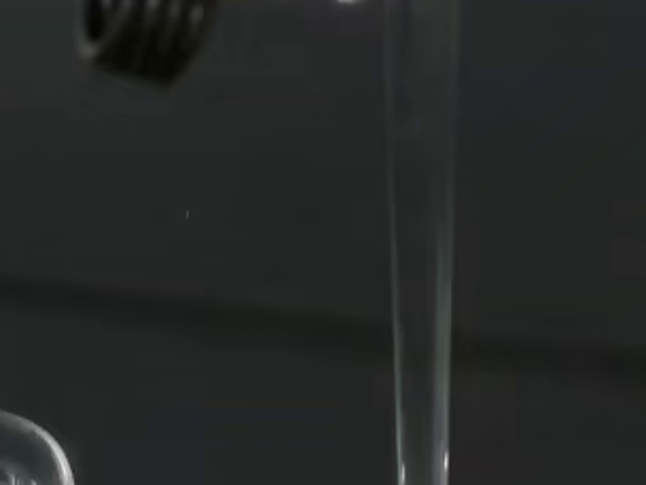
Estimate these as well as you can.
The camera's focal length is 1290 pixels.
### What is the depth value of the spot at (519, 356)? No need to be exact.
The camera is 0.52 m from the spot at (519, 356).

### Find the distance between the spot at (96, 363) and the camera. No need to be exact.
Maybe 0.51 m.

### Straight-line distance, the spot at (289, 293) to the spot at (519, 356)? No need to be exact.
My estimate is 0.10 m.

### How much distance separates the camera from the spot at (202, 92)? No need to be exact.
0.67 m from the camera.

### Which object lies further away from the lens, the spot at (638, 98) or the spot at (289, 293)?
The spot at (638, 98) is more distant.

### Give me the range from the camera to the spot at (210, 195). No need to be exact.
Around 0.60 m.

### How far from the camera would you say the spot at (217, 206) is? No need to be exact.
About 0.59 m from the camera.

